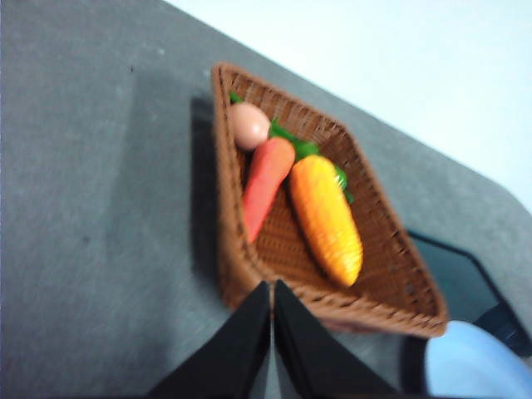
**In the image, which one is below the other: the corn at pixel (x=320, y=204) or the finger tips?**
In the image, the finger tips are below the corn at pixel (x=320, y=204).

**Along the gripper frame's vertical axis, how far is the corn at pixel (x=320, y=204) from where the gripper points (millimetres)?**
Move 51 mm down.

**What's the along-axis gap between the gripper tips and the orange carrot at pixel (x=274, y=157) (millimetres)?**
Something like 241 mm.

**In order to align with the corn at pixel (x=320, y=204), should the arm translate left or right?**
Hmm, right.

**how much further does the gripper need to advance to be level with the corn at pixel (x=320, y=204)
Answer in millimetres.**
210 mm along the approach axis.

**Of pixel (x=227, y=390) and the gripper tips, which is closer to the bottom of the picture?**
Pixel (x=227, y=390) is closer to the bottom edge than the gripper tips.

